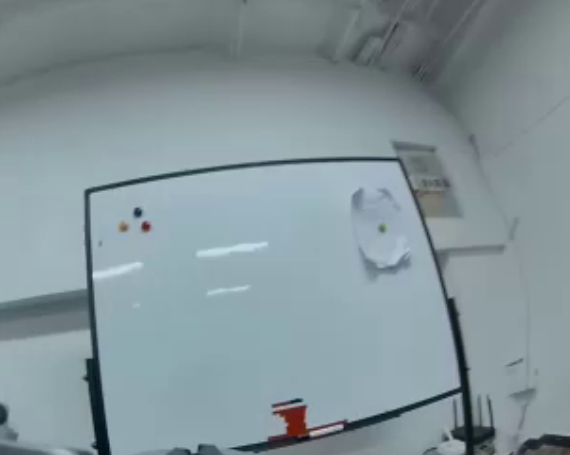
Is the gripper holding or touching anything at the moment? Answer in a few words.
Nothing that can be seen

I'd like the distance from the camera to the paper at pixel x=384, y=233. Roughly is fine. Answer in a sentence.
I'd say 106 cm.

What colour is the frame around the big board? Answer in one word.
Black

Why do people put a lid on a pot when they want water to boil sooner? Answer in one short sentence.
A lid traps heat and steam, so the water warms up faster.

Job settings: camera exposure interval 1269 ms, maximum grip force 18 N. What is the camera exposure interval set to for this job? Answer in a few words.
1269 ms

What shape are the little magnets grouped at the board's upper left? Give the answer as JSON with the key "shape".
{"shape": "round"}

